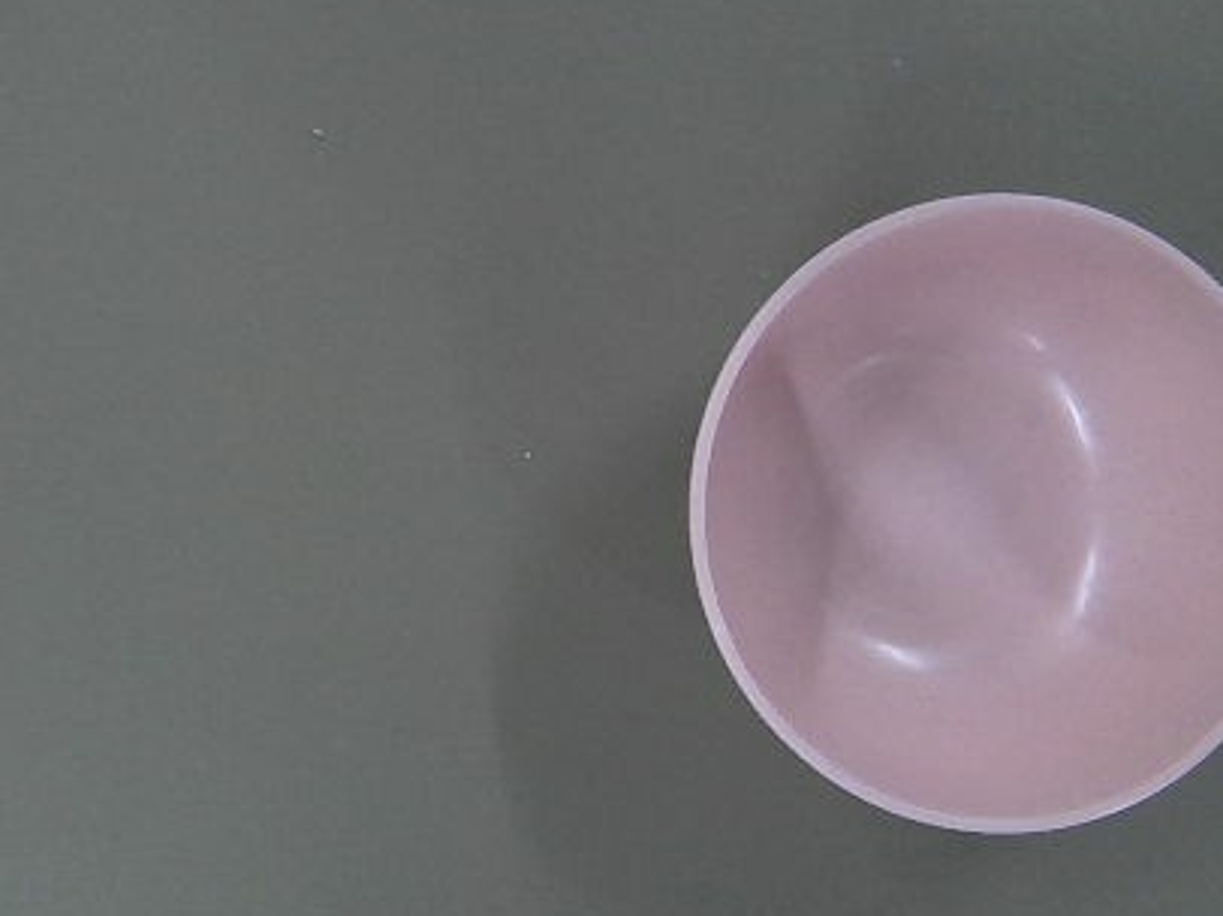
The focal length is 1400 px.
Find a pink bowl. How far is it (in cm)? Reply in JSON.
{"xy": [1004, 507], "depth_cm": 34.1}
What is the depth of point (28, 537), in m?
0.333
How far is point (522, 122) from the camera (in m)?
0.343
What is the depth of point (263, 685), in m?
0.335
